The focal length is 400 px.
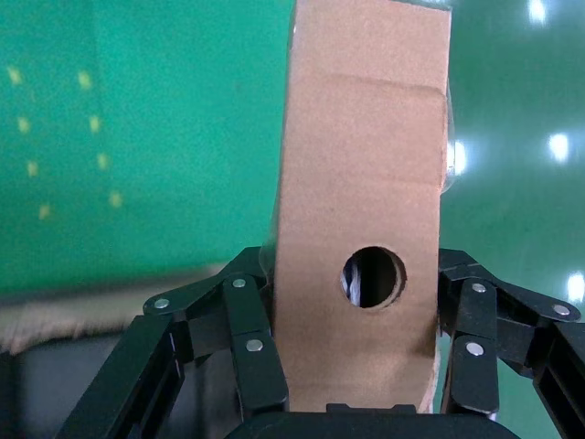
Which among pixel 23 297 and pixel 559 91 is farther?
pixel 559 91

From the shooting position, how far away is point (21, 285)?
19.38 inches

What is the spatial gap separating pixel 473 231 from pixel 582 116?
0.364 metres

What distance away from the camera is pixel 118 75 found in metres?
0.539

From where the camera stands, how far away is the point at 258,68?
1.963ft

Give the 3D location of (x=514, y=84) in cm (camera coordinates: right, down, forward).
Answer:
(41.1, -25.0, 70.4)

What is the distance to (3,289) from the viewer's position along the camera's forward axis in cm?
48.7

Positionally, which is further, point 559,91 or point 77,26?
point 559,91

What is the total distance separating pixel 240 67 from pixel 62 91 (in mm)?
230

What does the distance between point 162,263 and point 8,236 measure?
6.73 inches

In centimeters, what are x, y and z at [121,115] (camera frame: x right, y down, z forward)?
(-22.0, -13.4, 53.7)

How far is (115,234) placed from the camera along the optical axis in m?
0.526

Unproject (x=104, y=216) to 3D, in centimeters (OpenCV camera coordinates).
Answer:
(-23.5, -0.4, 52.4)

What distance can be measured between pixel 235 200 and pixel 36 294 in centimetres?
26.2

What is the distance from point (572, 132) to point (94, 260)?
856 mm

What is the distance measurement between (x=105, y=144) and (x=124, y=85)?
0.082 m

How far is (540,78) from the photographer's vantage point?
0.721 meters

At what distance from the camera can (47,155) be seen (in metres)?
0.509

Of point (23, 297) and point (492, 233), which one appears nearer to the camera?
point (23, 297)

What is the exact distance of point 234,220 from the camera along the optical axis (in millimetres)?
571

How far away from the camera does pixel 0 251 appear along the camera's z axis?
488 mm
